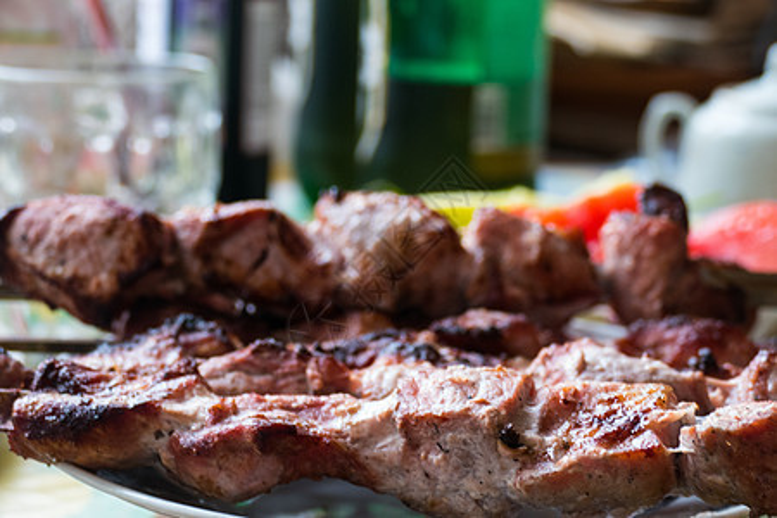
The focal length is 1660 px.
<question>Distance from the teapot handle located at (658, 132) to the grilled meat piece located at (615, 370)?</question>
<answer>68.4 centimeters</answer>
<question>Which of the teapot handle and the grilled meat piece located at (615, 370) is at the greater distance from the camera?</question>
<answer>the teapot handle</answer>
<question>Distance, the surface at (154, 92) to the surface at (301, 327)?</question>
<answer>33.5 centimeters</answer>
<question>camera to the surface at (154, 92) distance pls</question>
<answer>90.5 centimeters</answer>
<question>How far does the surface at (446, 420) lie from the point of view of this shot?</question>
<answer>48.6 centimeters</answer>
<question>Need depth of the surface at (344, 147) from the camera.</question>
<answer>109.1 centimeters</answer>
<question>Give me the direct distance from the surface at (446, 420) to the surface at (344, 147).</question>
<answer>61.9 centimeters</answer>
